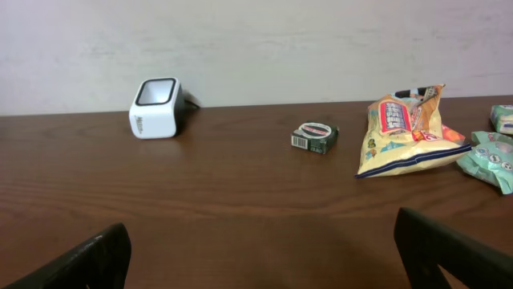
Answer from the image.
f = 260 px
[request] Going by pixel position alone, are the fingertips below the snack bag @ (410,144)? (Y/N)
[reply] Y
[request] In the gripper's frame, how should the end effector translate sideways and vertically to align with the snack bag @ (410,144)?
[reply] right 0.210 m and down 0.075 m
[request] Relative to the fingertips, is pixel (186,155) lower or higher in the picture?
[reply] higher
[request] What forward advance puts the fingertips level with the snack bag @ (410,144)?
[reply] ~0.247 m
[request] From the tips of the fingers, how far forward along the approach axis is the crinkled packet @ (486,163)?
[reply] ~0.220 m
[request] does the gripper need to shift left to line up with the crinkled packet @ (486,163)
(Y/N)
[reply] N
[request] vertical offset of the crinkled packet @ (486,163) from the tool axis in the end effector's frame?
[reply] down 0.089 m
